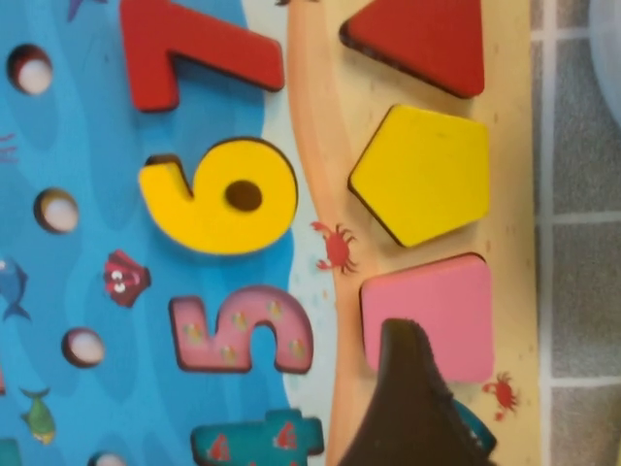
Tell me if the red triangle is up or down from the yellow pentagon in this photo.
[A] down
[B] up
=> B
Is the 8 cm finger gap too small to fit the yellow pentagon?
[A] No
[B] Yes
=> A
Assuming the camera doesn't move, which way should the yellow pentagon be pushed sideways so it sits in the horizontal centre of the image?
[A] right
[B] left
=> B
